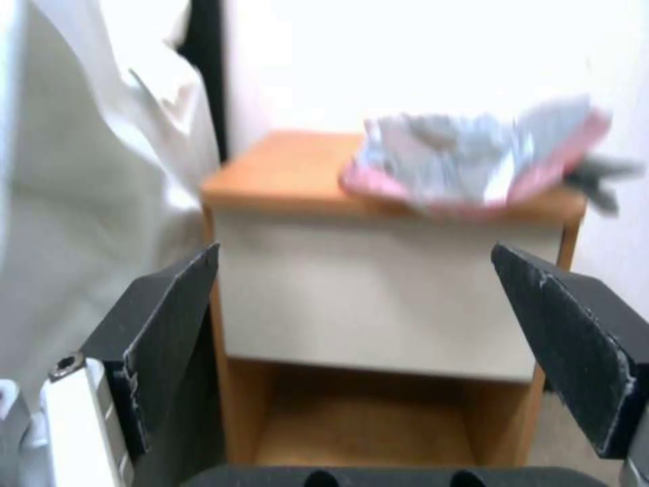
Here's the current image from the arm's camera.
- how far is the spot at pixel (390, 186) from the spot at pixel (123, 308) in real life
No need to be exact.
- 0.24 meters.
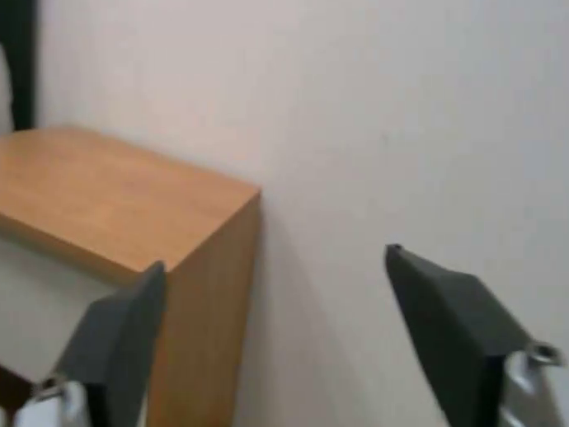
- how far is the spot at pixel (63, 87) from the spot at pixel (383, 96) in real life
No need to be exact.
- 0.59 meters.
